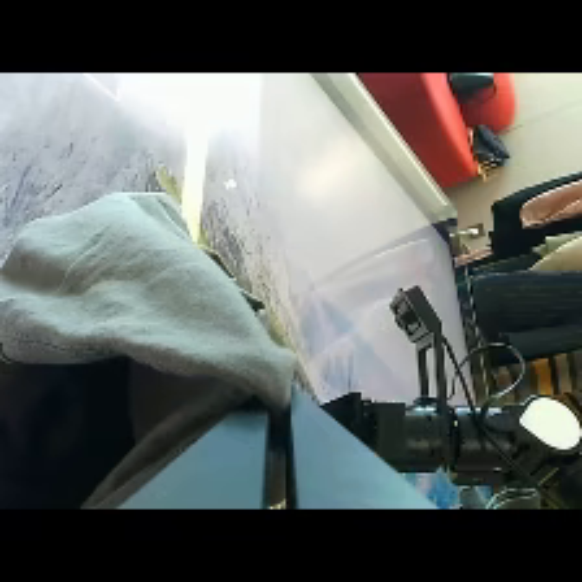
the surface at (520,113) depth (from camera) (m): 2.55
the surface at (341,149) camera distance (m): 0.96
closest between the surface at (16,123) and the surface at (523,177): surface at (16,123)
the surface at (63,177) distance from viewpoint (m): 0.49
